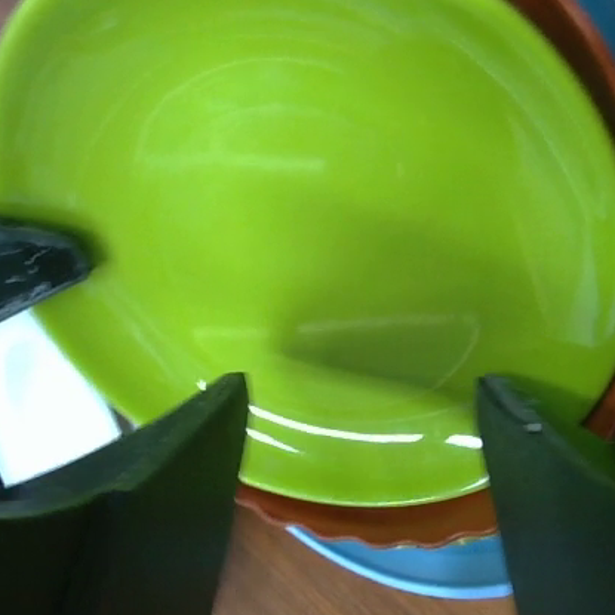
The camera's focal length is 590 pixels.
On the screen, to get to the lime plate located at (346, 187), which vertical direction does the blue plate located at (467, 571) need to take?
up
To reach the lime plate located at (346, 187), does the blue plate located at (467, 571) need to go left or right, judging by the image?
left
